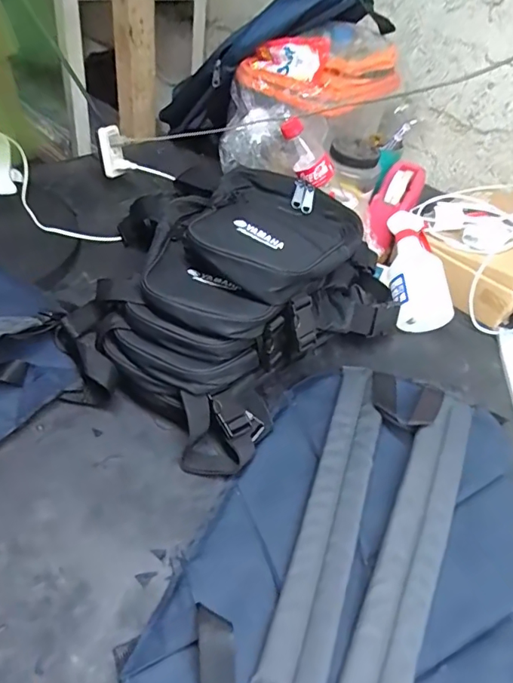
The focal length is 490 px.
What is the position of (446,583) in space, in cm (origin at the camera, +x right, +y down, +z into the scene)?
(17.3, 22.0, 44.8)

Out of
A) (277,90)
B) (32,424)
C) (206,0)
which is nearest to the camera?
(32,424)

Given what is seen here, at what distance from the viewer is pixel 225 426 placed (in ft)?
1.68

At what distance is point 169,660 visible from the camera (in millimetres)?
378

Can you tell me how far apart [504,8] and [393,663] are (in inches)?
42.80

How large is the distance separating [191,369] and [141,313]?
0.256ft

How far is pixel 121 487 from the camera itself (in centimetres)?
49.3

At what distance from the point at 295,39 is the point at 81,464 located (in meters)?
0.77

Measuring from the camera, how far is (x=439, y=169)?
1115 millimetres

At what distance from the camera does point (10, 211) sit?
0.76 meters

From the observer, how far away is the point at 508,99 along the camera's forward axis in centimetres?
97.9

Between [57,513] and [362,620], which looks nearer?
[362,620]

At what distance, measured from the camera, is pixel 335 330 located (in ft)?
2.14

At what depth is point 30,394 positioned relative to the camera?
0.52 m

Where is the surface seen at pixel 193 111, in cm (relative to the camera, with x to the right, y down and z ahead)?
(-12.3, -45.1, 96.2)

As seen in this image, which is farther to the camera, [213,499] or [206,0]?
[206,0]

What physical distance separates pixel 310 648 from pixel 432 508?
0.577 ft

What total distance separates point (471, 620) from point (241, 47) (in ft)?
2.88

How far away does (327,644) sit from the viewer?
1.306 feet

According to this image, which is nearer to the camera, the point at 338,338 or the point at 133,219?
the point at 338,338

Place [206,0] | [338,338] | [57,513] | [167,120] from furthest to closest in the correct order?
[206,0] > [167,120] > [338,338] > [57,513]

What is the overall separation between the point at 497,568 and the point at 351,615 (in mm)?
160

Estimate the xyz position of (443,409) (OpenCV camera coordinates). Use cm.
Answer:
(21.4, 7.8, 56.2)
